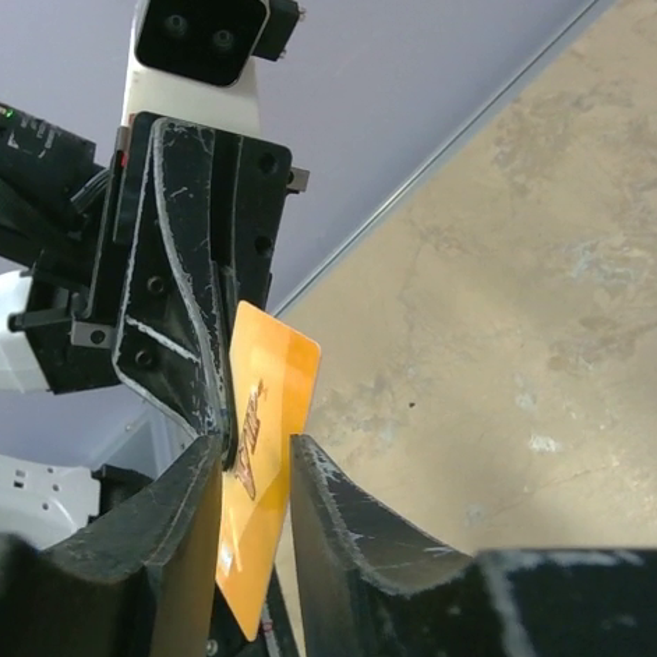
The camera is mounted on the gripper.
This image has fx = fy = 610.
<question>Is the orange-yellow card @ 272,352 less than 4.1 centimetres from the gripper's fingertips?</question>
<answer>yes</answer>
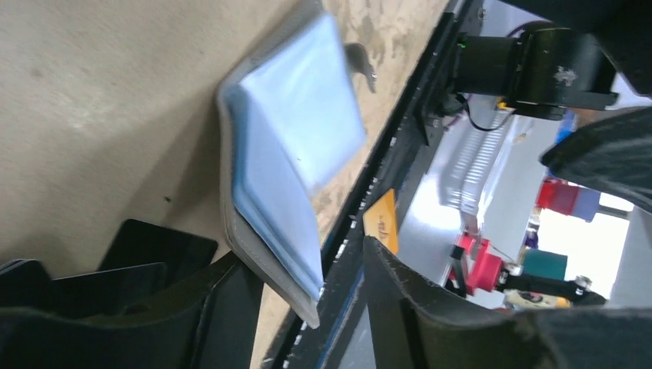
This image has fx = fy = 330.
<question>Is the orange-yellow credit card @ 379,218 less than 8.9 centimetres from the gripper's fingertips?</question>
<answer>no</answer>
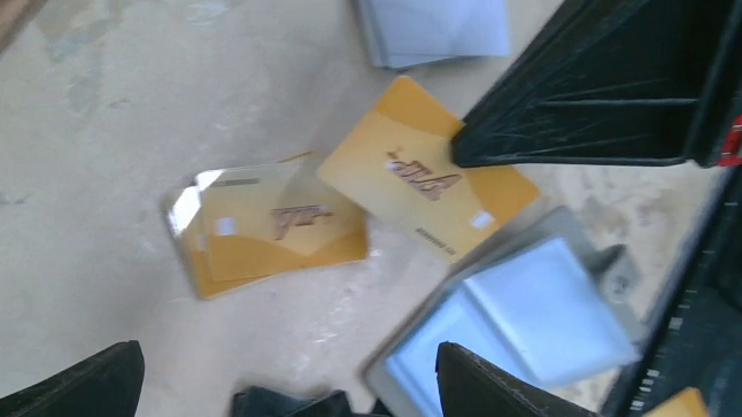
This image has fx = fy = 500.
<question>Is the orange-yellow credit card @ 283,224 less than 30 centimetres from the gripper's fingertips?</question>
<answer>yes</answer>
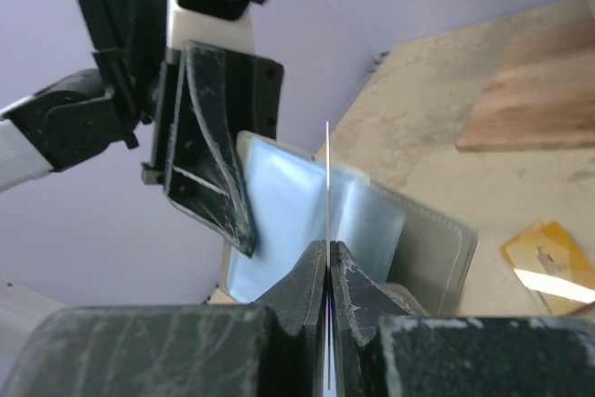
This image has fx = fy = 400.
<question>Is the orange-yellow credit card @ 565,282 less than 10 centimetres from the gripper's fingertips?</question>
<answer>no</answer>
